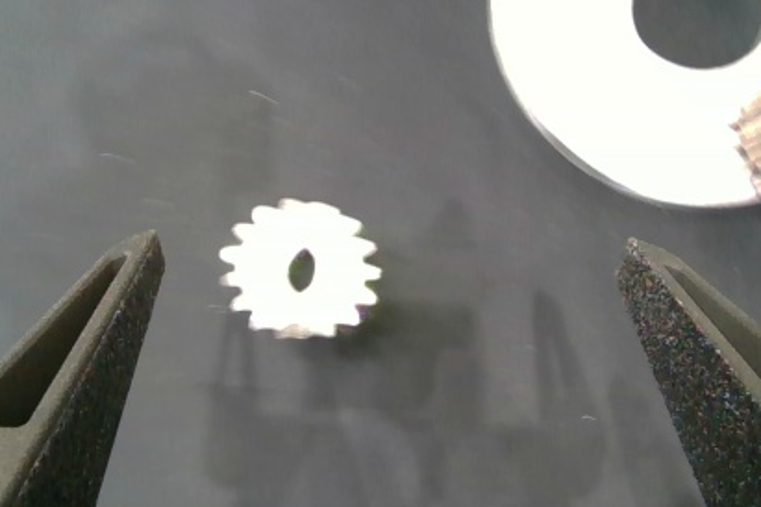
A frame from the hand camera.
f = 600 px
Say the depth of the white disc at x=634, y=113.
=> 0.201m
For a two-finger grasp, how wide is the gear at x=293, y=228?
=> 0.044m
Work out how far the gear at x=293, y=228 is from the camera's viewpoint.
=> 0.180m
